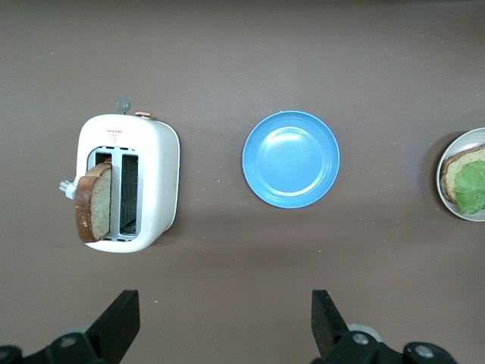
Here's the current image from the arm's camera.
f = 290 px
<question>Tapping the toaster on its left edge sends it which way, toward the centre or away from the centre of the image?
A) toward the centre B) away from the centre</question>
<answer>A</answer>
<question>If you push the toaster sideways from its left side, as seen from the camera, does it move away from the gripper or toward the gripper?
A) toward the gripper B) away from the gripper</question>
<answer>A</answer>
